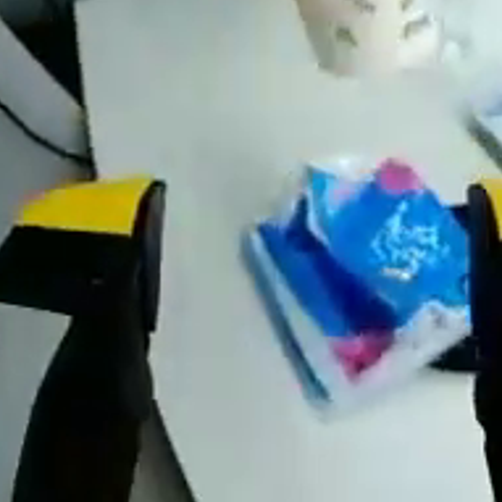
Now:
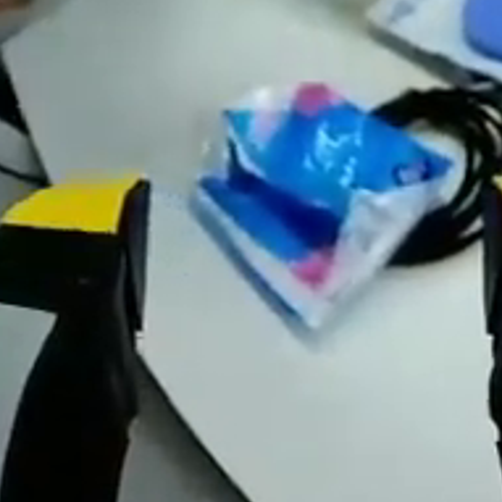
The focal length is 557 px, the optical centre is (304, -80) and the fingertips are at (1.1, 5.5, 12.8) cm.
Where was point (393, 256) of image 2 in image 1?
[434, 359]
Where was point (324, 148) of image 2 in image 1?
[396, 235]
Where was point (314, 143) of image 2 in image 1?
[387, 226]
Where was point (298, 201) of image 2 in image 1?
[359, 284]
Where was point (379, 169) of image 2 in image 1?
[446, 273]
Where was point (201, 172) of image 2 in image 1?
[261, 215]
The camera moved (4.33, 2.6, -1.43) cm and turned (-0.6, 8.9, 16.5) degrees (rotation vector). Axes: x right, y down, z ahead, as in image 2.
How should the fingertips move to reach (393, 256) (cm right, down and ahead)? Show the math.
In image 1: (434, 359)
Lens distortion: too large to triangulate
Depth by eye ≈ 22.9 cm
Right of the camera ≈ 4.3 cm
Down from the camera ≈ 16.1 cm
Offset = (right, down, depth) - fingertips = (4.3, 16.1, 22.9) - (1.1, 5.5, 12.8) = (3.2, 10.6, 10.1) cm
If I closed now, would that point be between the fingertips? no
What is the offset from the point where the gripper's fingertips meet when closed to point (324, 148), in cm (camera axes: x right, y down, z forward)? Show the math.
In image 1: (396, 235)
Lens distortion: too large to triangulate
Depth by eye ≈ 28.2 cm
Right of the camera ≈ 1.1 cm
Down from the camera ≈ 12.3 cm
Offset = (right, down, depth) - fingertips = (1.1, 12.3, 28.2) - (1.1, 5.5, 12.8) = (0.0, 6.8, 15.4) cm
If I closed now, would that point be between the fingertips? no
